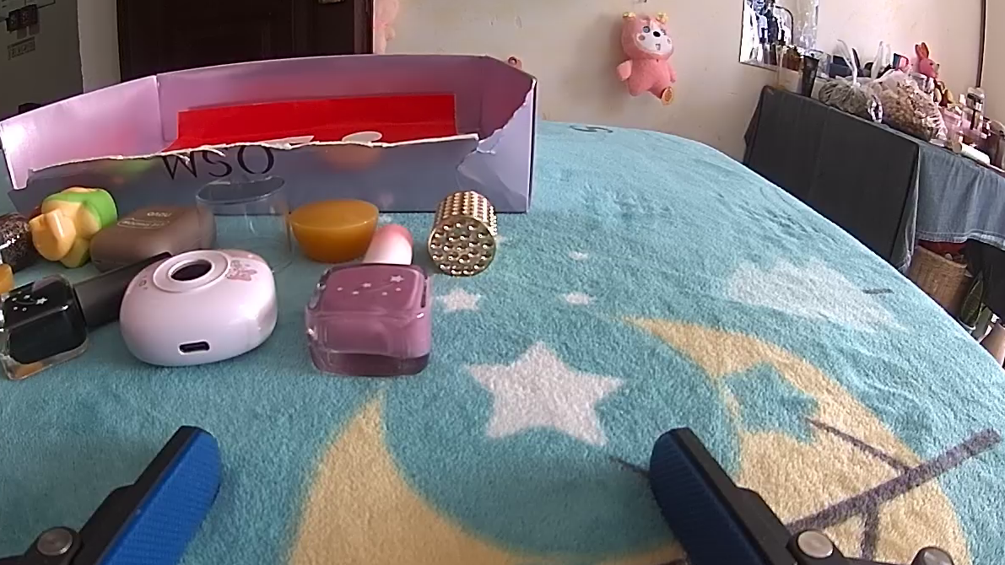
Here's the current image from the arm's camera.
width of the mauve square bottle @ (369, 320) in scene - 1.3 inches
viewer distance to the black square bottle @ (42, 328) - 5.1 inches
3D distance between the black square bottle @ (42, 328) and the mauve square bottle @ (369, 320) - 4.2 inches
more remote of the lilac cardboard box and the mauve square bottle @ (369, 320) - the lilac cardboard box
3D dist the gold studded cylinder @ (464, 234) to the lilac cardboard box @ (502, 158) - 2.6 inches
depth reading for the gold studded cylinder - 7.4 inches
